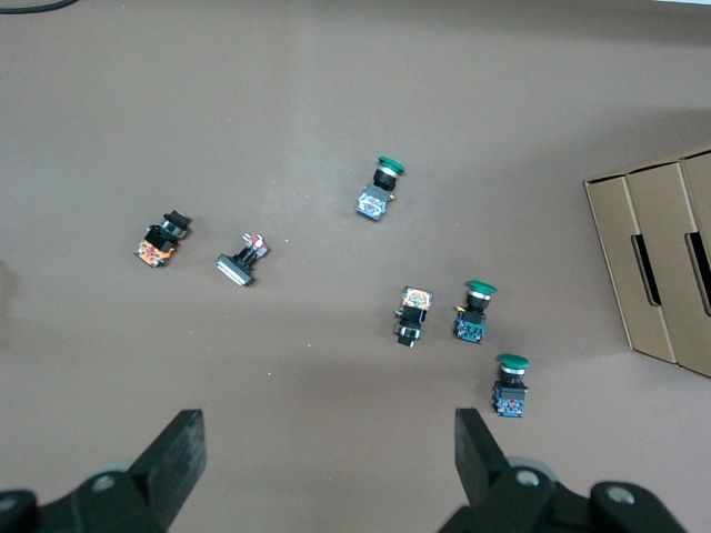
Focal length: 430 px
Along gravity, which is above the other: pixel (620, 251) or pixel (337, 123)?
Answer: pixel (620, 251)
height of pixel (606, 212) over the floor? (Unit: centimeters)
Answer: 3.2 cm
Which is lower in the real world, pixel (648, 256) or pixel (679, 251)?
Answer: pixel (648, 256)
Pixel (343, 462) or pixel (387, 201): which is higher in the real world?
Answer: pixel (387, 201)
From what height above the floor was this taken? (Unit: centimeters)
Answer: 58.1 cm
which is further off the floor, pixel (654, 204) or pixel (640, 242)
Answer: pixel (654, 204)
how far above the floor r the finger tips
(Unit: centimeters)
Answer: 42.1 cm
